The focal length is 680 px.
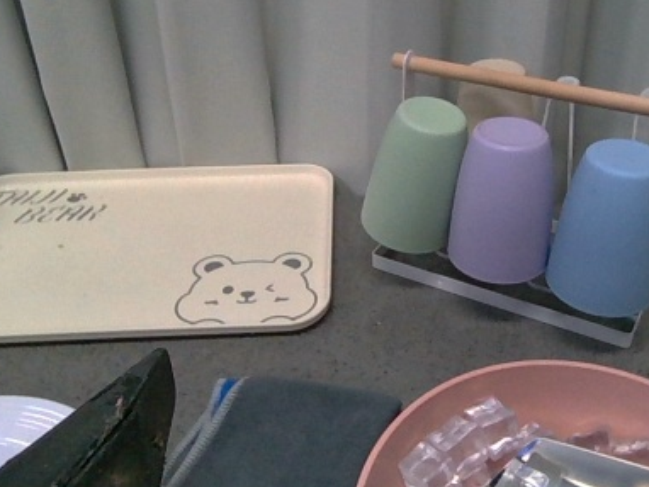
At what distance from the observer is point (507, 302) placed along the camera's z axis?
54.0 cm

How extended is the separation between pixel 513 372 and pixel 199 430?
0.682ft

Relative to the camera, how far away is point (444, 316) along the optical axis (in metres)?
0.547

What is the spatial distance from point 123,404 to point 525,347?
0.464 m

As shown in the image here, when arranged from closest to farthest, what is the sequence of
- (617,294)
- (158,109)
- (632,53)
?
1. (617,294)
2. (632,53)
3. (158,109)

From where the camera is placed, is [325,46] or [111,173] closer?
[325,46]

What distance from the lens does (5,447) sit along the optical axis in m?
0.433

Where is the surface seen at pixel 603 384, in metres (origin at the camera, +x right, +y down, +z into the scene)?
(0.146, 0.074, 0.345)

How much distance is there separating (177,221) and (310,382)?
28.1 centimetres

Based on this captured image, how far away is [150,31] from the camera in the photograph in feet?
2.199

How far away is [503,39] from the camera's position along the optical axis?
2.066 ft

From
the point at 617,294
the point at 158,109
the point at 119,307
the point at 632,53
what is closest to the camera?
the point at 617,294

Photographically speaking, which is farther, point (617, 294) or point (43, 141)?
point (43, 141)

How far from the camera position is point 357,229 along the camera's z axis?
2.176 feet

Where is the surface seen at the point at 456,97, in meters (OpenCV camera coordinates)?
(0.117, -0.129, 0.587)

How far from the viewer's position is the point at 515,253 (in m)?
0.475

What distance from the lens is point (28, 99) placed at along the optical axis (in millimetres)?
710

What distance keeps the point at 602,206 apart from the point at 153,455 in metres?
0.385

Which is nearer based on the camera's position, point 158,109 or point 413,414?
point 413,414

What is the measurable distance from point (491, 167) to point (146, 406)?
0.392 meters

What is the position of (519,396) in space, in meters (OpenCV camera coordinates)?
(0.104, 0.081, 0.355)

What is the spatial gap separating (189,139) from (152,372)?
65.9 cm

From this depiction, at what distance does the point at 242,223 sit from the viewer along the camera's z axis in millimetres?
678
